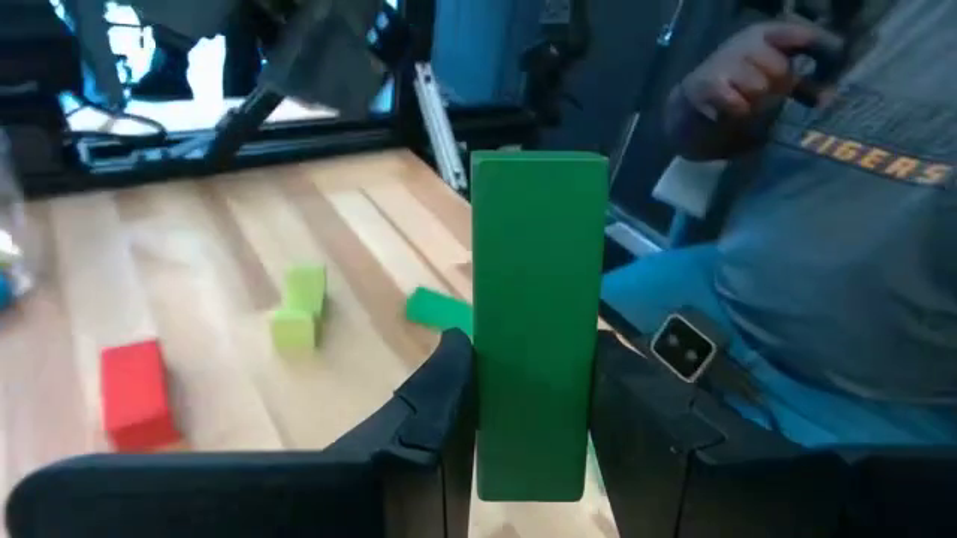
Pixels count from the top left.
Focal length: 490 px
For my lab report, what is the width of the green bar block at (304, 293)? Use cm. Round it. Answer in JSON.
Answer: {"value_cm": 3}
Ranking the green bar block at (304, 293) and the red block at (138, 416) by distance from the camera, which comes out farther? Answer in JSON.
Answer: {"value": "green bar block"}
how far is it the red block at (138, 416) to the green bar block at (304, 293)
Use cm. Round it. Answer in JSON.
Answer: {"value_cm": 13}
